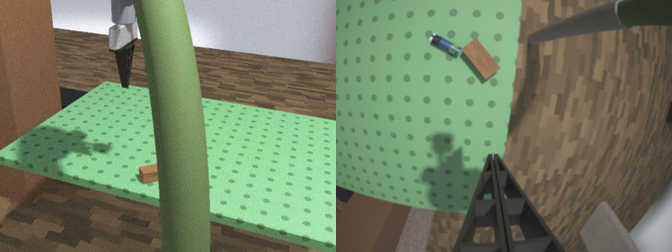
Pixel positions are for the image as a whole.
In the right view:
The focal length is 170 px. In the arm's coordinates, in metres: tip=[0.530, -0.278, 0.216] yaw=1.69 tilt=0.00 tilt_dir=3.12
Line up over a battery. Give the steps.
Battery: at (444, 44)
Where the gripper would land: (484, 94)
Offset right in the picture ≈ -0.082 m
Offset up in the picture ≈ 0.112 m
Picture right, in the arm's axes = (cos(yaw), sin(yaw)) = (cos(1.69), sin(1.69)) = (-0.119, 0.993)
Picture up, in the arm's axes = (-sin(yaw), cos(yaw)) = (-0.993, -0.119)
Move = offset right × picture right + offset up × picture up = -0.082 × (-0.119, 0.993) + 0.112 × (-0.993, -0.119) = (-0.101, -0.095) m
New position = tip + move = (0.530, -0.278) + (-0.101, -0.095) = (0.429, -0.373) m
Distance to move = √((-0.101)² + (-0.095)²) = 0.139 m
Lined up already (within 0.02 m)? 0.139 ≥ 0.02, so no
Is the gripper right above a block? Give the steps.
Block: at (481, 58)
Where the gripper would land: (484, 94)
Offset right in the picture ≈ -0.007 m
Offset up in the picture ≈ 0.081 m
Picture right, in the arm's axes = (cos(yaw), sin(yaw)) = (cos(1.69), sin(1.69)) = (-0.119, 0.993)
Picture up, in the arm's axes = (-sin(yaw), cos(yaw)) = (-0.993, -0.119)
Move = offset right × picture right + offset up × picture up = -0.007 × (-0.119, 0.993) + 0.081 × (-0.993, -0.119) = (-0.080, -0.017) m
New position = tip + move = (0.530, -0.278) + (-0.080, -0.017) = (0.450, -0.295) m
Distance to move = √((-0.080)² + (-0.017)²) = 0.082 m
Lined up (within 0.02 m)? 0.082 ≥ 0.02, so no
